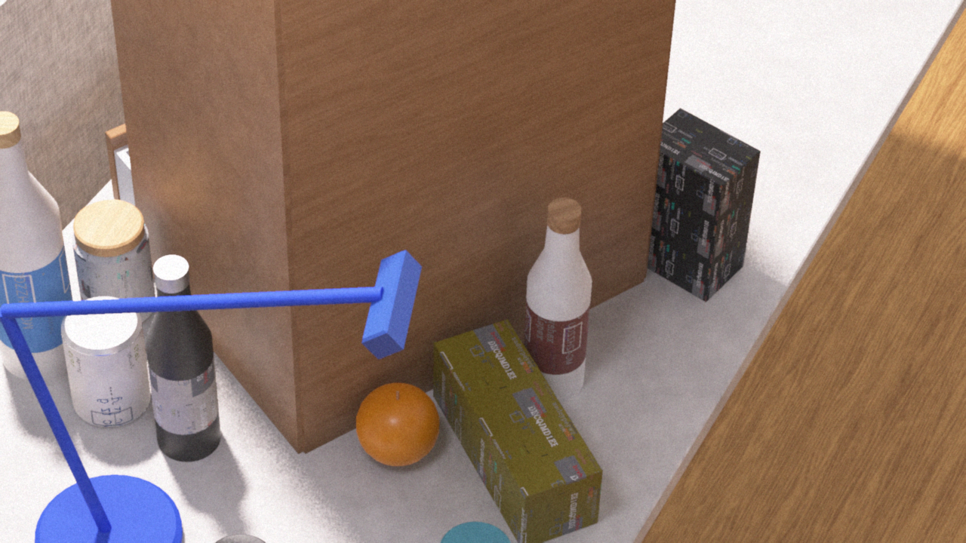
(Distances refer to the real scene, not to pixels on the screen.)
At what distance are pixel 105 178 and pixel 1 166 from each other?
563mm

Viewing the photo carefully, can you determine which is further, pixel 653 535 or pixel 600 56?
pixel 653 535

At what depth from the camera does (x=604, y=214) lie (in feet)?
7.206

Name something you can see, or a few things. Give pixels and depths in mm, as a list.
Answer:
- can [106, 366]: 2098 mm
- jar [112, 252]: 2170 mm

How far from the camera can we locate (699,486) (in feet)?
9.598

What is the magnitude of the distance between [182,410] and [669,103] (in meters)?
0.707

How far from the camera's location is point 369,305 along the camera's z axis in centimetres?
206.2

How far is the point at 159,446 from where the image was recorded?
2144 mm

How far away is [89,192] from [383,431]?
25.18 inches

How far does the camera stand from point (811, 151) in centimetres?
245.4

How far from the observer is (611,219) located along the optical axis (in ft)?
7.245

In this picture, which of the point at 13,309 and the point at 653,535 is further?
the point at 653,535

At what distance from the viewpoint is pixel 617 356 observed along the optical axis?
2.242 metres

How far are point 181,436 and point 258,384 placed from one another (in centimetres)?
9.5

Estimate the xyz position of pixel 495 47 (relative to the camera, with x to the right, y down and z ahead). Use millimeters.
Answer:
(11, -190, 1942)

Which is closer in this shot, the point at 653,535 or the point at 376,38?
the point at 376,38

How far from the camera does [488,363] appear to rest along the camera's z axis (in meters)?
2.127

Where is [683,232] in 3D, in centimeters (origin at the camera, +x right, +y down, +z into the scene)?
(19.8, -3.8, 225.6)
